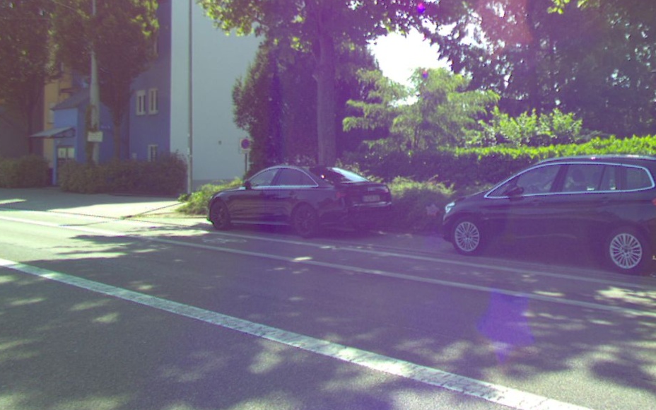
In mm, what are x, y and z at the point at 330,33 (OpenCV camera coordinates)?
(80, -4392, 18488)

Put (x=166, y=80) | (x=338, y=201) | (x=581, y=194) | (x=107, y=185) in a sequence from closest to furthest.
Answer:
(x=581, y=194), (x=338, y=201), (x=107, y=185), (x=166, y=80)

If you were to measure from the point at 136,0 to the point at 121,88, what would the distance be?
3.91 meters

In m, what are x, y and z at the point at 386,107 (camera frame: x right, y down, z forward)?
(1.91, -3.09, 22.78)

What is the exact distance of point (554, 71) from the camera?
31394 millimetres

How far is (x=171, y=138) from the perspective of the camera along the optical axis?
114 feet

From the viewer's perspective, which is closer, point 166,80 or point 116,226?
point 116,226

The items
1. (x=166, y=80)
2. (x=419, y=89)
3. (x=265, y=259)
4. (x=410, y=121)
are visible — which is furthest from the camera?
(x=166, y=80)

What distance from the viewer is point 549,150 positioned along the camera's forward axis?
21.7 meters

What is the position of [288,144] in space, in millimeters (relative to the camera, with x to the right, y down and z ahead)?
(-1290, -2033, 24641)

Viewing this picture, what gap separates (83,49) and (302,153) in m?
13.9

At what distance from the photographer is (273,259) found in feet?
37.1

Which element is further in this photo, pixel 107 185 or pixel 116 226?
pixel 107 185

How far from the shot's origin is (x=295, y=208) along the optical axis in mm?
14417

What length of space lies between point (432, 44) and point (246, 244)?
77.1ft

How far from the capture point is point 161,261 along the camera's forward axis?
35.9 ft

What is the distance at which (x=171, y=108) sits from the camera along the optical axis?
113 ft

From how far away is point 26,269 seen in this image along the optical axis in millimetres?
10012

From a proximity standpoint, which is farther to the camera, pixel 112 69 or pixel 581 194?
pixel 112 69

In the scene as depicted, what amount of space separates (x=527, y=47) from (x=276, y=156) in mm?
14863

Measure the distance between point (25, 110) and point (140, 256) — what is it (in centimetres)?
3315

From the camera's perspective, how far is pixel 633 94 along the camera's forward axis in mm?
33798

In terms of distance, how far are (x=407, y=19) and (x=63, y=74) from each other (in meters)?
26.1
